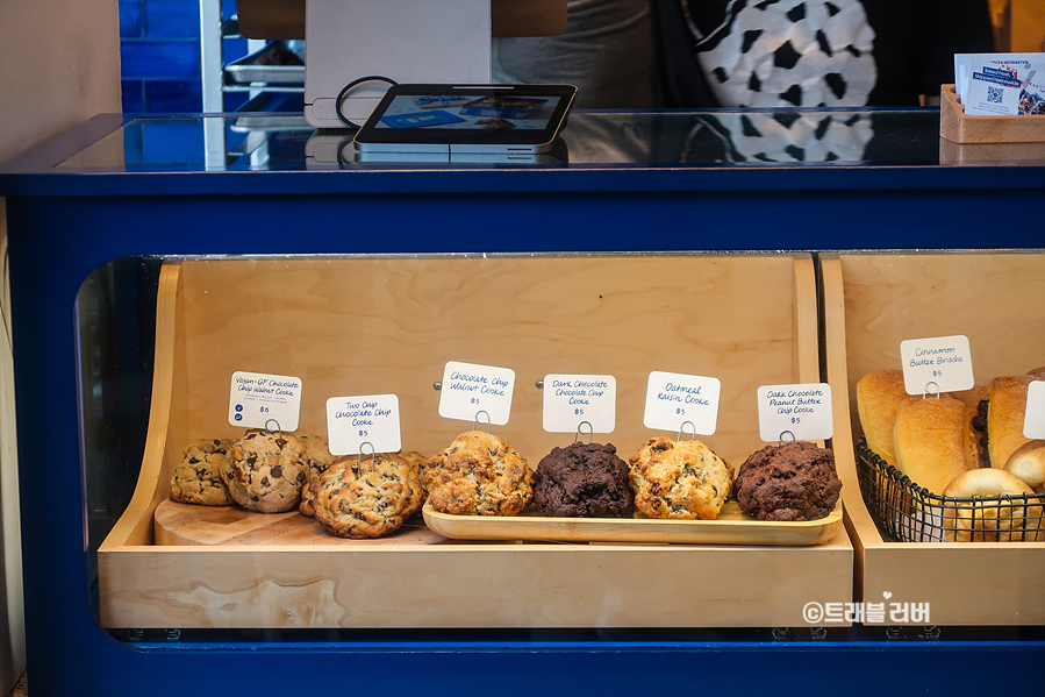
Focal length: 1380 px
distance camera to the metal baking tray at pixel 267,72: 2.28 meters
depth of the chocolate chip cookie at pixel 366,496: 1.26 meters
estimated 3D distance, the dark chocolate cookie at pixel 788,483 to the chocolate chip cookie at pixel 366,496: 0.38 meters
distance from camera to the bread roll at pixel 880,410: 1.35 meters
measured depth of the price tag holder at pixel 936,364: 1.36 meters
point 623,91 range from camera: 2.14 meters
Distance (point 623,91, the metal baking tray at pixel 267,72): 0.60 meters
